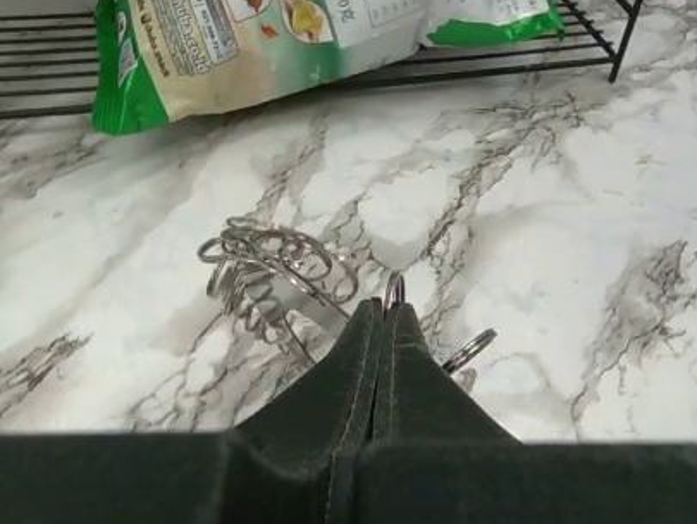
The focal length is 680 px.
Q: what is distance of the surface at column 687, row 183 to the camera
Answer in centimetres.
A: 39
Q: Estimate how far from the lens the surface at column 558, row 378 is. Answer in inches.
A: 12
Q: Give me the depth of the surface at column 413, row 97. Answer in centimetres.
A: 43
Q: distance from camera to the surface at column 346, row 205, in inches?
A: 14
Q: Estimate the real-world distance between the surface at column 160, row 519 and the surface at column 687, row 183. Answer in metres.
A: 0.42
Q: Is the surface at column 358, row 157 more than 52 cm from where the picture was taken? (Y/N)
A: N
